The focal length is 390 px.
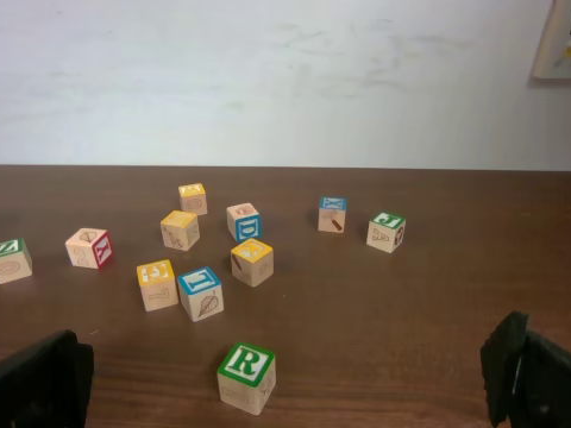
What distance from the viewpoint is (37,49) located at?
0.545 meters

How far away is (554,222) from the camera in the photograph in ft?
1.588

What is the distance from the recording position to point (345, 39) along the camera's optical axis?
535mm

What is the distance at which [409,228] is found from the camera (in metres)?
0.469

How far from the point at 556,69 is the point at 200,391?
60.5 cm

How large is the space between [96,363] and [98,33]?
1.507 feet

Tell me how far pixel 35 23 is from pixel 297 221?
467 millimetres

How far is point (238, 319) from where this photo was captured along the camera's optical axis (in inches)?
13.23

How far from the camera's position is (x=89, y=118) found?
0.596 m

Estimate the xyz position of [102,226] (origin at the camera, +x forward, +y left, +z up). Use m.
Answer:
(0.467, 0.226, -0.015)

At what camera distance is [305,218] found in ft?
1.600

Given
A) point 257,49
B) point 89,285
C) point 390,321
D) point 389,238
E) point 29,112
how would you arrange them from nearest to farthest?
point 390,321
point 89,285
point 389,238
point 257,49
point 29,112

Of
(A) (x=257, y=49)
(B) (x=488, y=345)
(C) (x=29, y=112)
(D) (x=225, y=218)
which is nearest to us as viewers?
(B) (x=488, y=345)

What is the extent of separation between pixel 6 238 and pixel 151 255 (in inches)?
7.41

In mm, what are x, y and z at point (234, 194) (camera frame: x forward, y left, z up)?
(547, 72, 28)

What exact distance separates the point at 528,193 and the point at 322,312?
0.393 m

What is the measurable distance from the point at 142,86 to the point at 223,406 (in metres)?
0.479

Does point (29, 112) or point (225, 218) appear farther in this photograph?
point (29, 112)

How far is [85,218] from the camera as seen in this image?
0.484 m

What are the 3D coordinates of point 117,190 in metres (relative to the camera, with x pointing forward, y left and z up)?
(0.553, 0.246, 0.034)

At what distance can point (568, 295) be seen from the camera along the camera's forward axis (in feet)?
1.211

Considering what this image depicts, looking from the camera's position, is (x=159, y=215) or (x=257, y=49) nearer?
(x=159, y=215)
